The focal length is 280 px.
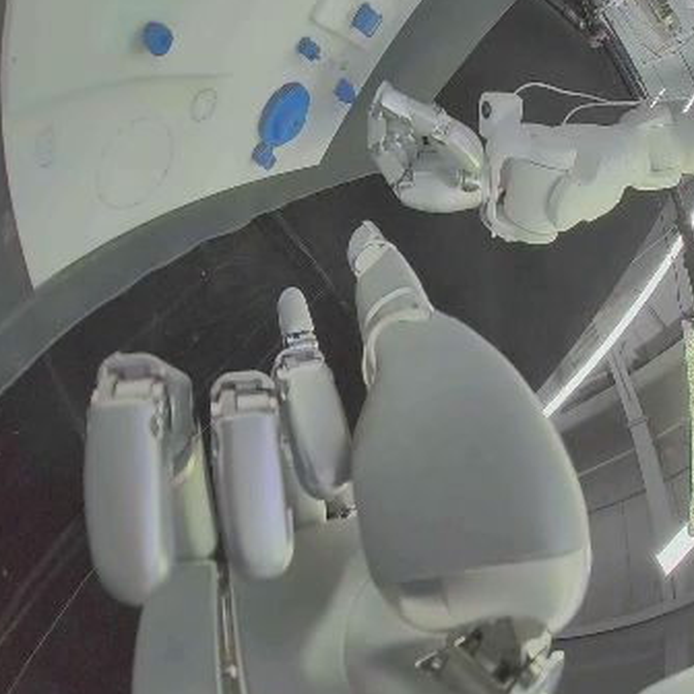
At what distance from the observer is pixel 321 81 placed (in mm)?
258

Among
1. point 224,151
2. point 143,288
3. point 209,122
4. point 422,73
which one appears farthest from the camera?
point 143,288

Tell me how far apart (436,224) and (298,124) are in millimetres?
848

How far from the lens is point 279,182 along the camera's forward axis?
0.368m

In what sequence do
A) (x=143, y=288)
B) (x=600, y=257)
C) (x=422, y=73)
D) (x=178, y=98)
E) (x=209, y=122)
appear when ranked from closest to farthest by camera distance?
(x=178, y=98) < (x=209, y=122) < (x=422, y=73) < (x=143, y=288) < (x=600, y=257)

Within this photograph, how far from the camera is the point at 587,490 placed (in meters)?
1.840

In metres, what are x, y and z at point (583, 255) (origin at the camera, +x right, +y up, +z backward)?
(1.024, 0.330, -0.918)

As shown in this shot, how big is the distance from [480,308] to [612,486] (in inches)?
92.64

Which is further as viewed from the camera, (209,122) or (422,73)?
(422,73)

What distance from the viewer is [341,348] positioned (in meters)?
0.913

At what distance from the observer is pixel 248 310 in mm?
784

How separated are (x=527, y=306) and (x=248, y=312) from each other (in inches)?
42.38

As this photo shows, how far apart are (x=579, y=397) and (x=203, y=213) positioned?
10.144 ft

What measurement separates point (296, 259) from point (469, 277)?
67.0 centimetres

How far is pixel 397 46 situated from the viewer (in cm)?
29.8

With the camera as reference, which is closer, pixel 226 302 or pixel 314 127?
pixel 314 127

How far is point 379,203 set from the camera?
0.982 m

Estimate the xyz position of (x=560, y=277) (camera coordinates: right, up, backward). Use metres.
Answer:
(0.913, 0.245, -0.964)

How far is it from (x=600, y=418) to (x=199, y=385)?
3.102 metres

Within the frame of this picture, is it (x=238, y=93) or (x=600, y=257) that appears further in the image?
(x=600, y=257)

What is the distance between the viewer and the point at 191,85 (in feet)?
0.482

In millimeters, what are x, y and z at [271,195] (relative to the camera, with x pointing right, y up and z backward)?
(-111, 175, -376)

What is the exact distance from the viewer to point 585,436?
198.5cm
